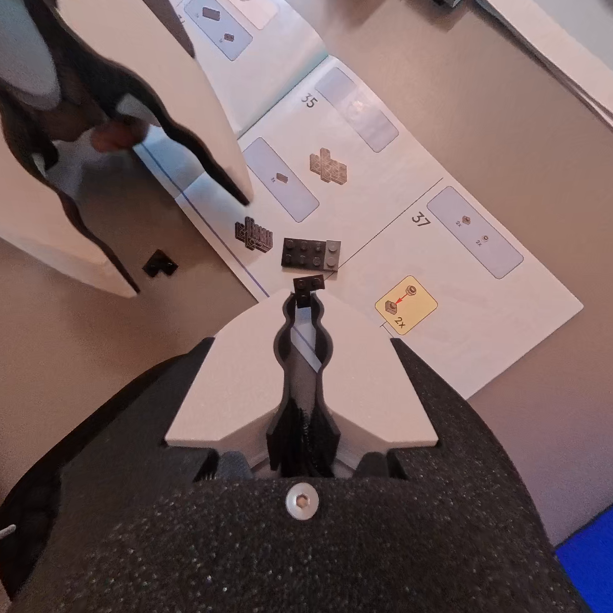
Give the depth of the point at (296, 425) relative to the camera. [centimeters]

15.2 centimeters.

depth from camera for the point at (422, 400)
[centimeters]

7.4 centimeters.

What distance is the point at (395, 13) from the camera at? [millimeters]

162 millimeters.

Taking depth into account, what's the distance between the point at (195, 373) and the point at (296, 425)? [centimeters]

8.9 centimeters.

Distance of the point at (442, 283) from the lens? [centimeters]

14.8 centimeters.

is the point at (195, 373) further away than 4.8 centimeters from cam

Yes.

